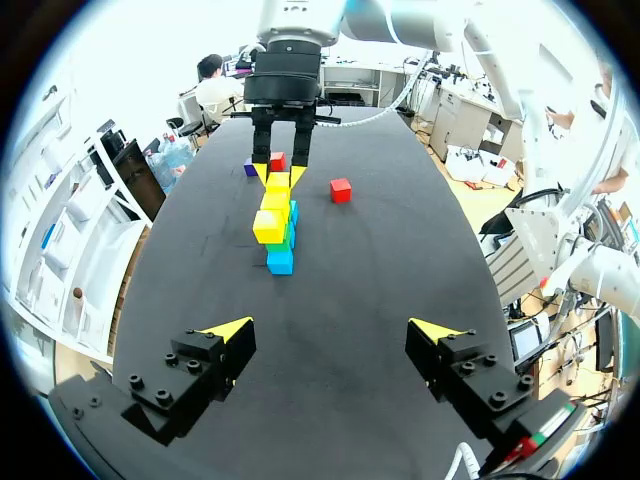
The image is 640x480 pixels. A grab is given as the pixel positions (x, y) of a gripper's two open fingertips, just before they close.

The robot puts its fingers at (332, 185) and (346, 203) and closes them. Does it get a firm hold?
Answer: Yes

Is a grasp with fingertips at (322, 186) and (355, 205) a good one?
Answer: Yes

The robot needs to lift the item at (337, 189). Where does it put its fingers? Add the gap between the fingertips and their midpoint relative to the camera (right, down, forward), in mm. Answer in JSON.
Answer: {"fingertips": [[325, 196], [353, 191]], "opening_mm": 53, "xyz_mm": [19, -94, 380]}

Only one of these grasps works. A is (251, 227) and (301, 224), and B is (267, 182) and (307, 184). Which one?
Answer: A

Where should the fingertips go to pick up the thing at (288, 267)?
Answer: [[253, 209], [304, 212]]

